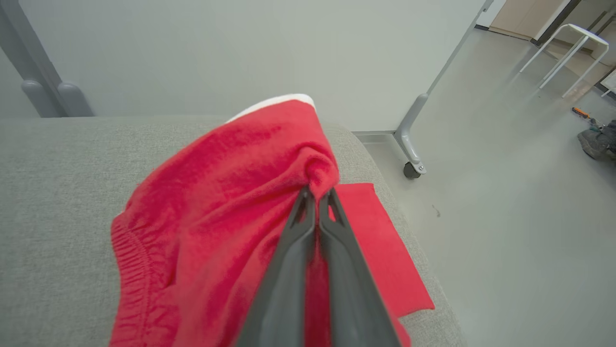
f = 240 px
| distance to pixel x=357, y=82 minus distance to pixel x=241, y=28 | 18.5 cm |
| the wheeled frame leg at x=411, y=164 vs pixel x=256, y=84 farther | the wheeled frame leg at x=411, y=164 |
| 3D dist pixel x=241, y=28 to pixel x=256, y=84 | 13.2 cm |
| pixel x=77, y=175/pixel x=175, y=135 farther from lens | pixel x=175, y=135 |
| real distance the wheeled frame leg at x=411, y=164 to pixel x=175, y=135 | 79.6 cm |
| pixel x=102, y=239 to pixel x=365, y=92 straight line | 69.0 cm |
